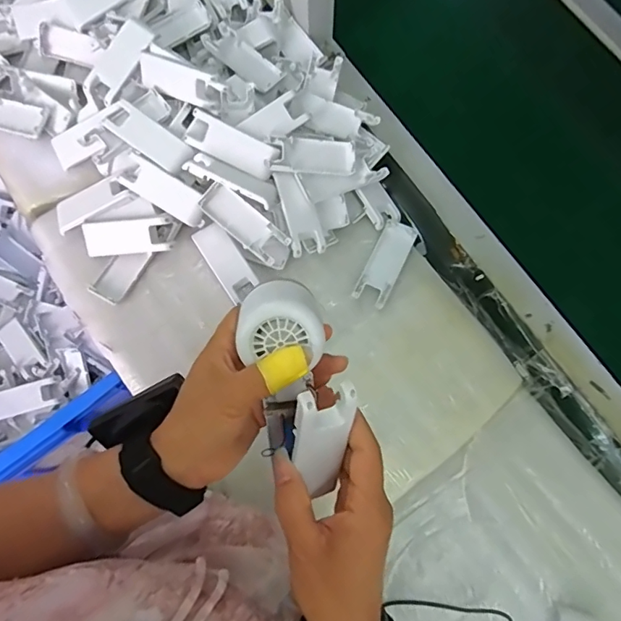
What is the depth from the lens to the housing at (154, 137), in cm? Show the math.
Opposite edges: (111, 105), (189, 159)
True size parallel to the image plane ≈ 10.7 cm
Size in pixels = √((189 − 111)² + (159 − 105)²) = 95 px
Focal length ≈ 480 px
Depth = focal length × true size / size in pixels = 480 × 10.7 / 95 = 54.1 cm
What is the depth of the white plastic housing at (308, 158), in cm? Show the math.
Opposite edges: (273, 162), (354, 168)
True size parallel to the image plane ≈ 9.2 cm
Size in pixels = √((354 − 273)² + (168 − 162)²) = 81 px
Depth = focal length × true size / size in pixels = 480 × 9.2 / 81 = 54.5 cm
